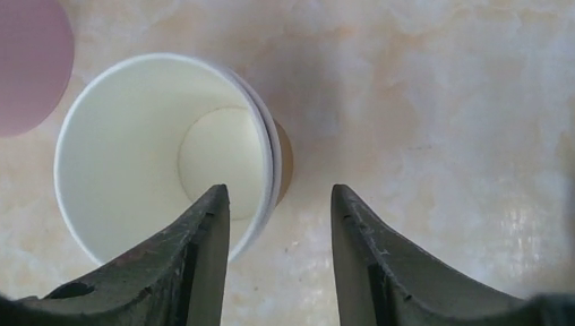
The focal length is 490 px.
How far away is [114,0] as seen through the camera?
0.304 metres

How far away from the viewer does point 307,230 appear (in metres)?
0.280

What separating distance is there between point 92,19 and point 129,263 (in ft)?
0.862

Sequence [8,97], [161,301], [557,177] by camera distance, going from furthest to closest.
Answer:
[8,97] > [557,177] > [161,301]

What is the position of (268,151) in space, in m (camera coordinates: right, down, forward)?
(-0.007, -0.005, 0.179)

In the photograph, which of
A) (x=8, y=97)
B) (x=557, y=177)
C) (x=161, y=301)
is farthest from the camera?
(x=8, y=97)

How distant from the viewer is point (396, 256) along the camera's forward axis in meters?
0.093

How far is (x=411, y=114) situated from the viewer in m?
0.266

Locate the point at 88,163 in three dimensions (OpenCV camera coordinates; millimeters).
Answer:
(-82, 0, 203)

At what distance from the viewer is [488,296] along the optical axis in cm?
7.4

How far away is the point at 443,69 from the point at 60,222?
250 mm

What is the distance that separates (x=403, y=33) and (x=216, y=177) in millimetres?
133

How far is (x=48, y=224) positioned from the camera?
0.316 metres

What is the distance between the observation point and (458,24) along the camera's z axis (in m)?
0.260

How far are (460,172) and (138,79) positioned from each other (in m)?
0.170

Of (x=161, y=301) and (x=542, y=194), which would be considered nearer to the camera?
(x=161, y=301)

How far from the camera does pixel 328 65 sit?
276 mm

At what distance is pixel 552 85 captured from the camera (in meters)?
0.250

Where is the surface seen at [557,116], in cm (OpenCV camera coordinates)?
(14.0, -2.4, 25.0)

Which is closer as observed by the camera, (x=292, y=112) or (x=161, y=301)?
(x=161, y=301)

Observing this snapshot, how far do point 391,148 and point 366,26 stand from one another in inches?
2.76

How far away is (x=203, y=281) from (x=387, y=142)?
0.623 feet

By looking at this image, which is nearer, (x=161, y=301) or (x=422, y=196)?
(x=161, y=301)
